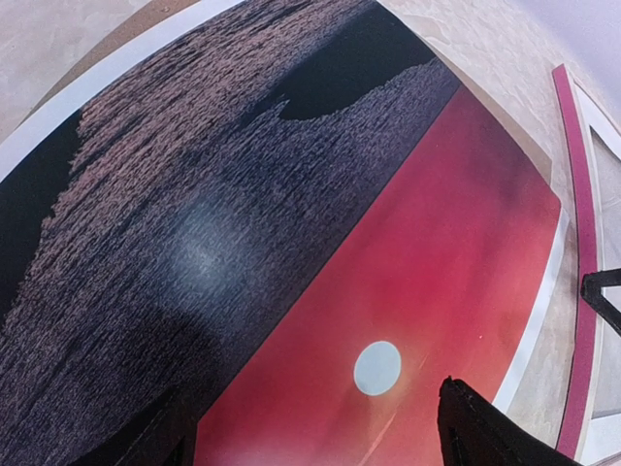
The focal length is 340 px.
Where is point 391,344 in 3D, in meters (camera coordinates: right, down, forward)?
(0.037, 0.051, 0.151)

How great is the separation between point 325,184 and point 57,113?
0.133 metres

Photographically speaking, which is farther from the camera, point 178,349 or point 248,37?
point 248,37

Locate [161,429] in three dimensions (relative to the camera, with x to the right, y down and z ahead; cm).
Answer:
(-3.8, 4.9, 7.1)

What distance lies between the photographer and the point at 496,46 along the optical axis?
263 millimetres

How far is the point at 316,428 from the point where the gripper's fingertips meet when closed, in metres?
0.049

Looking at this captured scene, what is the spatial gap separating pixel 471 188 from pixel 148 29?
0.672 ft

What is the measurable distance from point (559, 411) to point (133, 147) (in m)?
0.324

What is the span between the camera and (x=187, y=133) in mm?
140

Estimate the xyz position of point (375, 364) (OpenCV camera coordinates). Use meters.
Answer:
(0.029, 0.059, 0.146)

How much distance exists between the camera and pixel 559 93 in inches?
11.48

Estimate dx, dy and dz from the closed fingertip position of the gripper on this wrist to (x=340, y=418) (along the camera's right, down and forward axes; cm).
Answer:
(1.1, 3.0, 4.1)

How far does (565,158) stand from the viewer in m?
0.260

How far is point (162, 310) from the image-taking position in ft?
0.400

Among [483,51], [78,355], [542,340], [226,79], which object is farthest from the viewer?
[483,51]

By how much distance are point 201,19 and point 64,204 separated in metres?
0.120

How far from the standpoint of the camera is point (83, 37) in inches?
5.27

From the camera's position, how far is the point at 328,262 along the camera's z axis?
15.0 cm

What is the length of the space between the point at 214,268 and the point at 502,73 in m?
0.287

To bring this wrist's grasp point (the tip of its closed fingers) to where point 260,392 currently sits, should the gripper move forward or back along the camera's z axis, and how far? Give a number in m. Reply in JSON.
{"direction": "forward", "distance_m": 0.033}

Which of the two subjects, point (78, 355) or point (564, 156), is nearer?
point (78, 355)

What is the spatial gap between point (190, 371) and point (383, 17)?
0.244 meters

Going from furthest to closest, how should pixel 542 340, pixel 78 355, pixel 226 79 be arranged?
pixel 542 340, pixel 226 79, pixel 78 355

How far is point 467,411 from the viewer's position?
73 mm

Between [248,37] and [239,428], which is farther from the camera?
[248,37]

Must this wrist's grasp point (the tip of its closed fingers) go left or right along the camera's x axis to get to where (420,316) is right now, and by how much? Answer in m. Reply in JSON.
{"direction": "right", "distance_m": 0.052}

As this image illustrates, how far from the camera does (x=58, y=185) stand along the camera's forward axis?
0.116m
